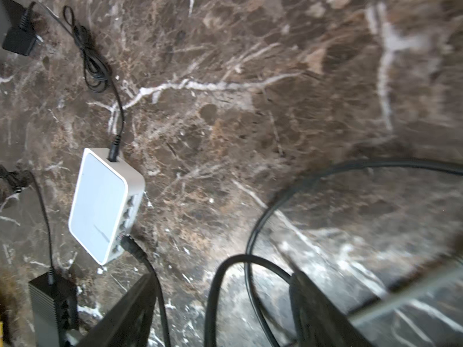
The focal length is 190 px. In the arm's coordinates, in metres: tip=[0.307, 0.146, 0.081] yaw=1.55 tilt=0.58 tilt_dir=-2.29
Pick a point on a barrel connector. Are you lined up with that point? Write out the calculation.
Barrel connector: pixel (113, 150)
Spot straight below the gripper: (260, 230)
Offset right in the picture ≈ -0.151 m
Offset up in the picture ≈ 0.059 m
Picture right, in the arm's axes = (cos(yaw), sin(yaw)) = (cos(1.55), sin(1.55)) = (0.021, 1.000)
Picture up, in the arm's axes = (-sin(yaw), cos(yaw)) = (-1.000, 0.021)
Move = offset right × picture right + offset up × picture up = -0.151 × (0.021, 1.000) + 0.059 × (-1.000, 0.021) = (-0.062, -0.150) m
New position = tip + move = (0.307, 0.146) + (-0.062, -0.150) = (0.245, -0.004) m
Length of the move = √((-0.062)² + (-0.150)²) = 0.162 m
Lined up (within 0.02 m)? 0.162 ≥ 0.02, so no
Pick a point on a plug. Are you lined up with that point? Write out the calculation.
Plug: pixel (128, 241)
Spot straight below the gripper: (260, 230)
Offset right in the picture ≈ -0.135 m
Offset up in the picture ≈ -0.030 m
Picture right, in the arm's axes = (cos(yaw), sin(yaw)) = (cos(1.55), sin(1.55)) = (0.021, 1.000)
Picture up, in the arm's axes = (-sin(yaw), cos(yaw)) = (-1.000, 0.021)
Move = offset right × picture right + offset up × picture up = -0.135 × (0.021, 1.000) + (-0.030) × (-1.000, 0.021) = (0.027, -0.136) m
New position = tip + move = (0.307, 0.146) + (0.027, -0.136) = (0.334, 0.010) m
Length of the move = √(0.027² + (-0.136)²) = 0.139 m
Lined up (within 0.02 m)? 0.139 ≥ 0.02, so no
